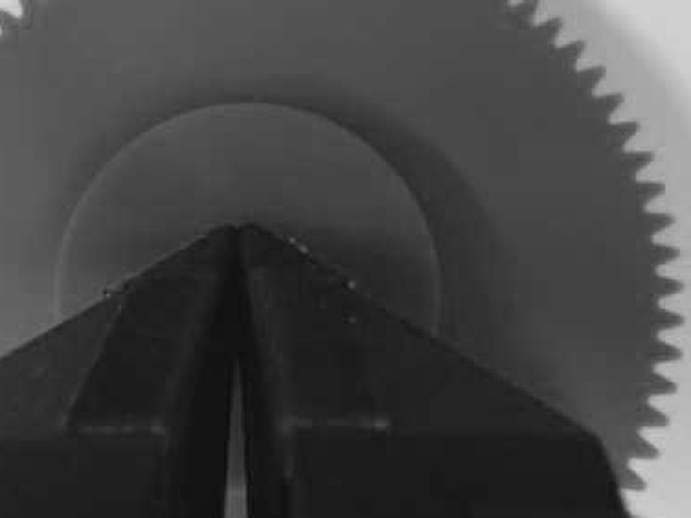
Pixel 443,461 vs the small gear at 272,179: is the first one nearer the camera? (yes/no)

yes

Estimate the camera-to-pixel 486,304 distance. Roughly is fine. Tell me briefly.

That's 17 cm.

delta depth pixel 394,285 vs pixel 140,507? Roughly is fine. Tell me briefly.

Looks like 10 cm.

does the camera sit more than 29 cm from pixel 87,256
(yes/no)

no

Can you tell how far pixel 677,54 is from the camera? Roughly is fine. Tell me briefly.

It's roughly 19 cm from the lens.

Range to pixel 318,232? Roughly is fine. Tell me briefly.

Maybe 17 cm.

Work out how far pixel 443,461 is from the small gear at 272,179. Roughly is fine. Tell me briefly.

About 9 cm, straight-line.

